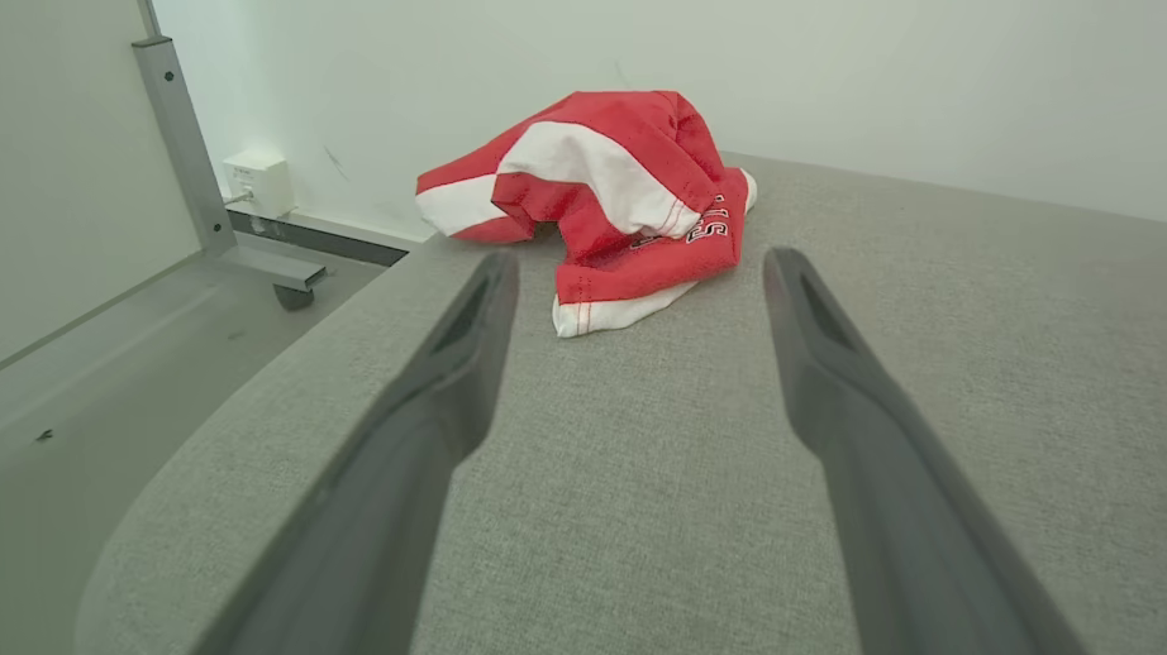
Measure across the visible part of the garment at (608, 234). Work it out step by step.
True size ≈ 13.5 cm
Endpoints: (542, 111), (651, 314)
Apparent size = √((651 − 542)² + (314 − 111)²) = 230 px
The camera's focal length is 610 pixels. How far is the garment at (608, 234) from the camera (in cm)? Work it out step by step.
Depth = focal length × true size ÷ apparent size = 610 × 13.5 ÷ 230 = 35.8 cm
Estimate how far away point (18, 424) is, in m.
0.704
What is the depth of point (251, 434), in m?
0.282
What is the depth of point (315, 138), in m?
0.913
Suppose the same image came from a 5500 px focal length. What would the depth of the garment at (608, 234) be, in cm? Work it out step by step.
Depth = focal length × true size ÷ apparent size = 5500 × 13.5 ÷ 230 = 322.8 cm
